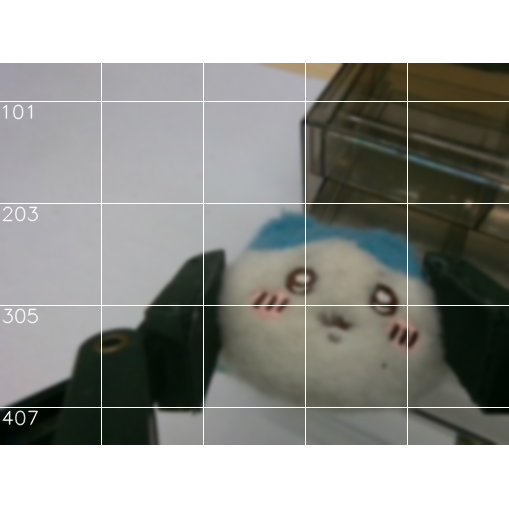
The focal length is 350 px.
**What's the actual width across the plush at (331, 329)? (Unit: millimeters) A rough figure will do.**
roughly 50mm

